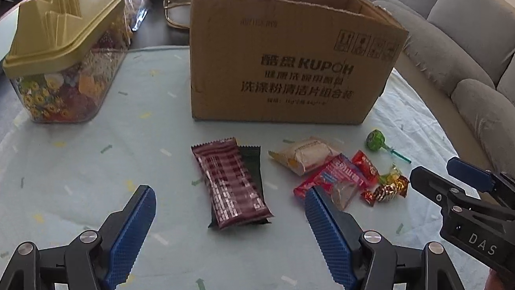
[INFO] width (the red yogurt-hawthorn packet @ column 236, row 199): 40 mm
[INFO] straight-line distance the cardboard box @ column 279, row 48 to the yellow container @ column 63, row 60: 217 mm
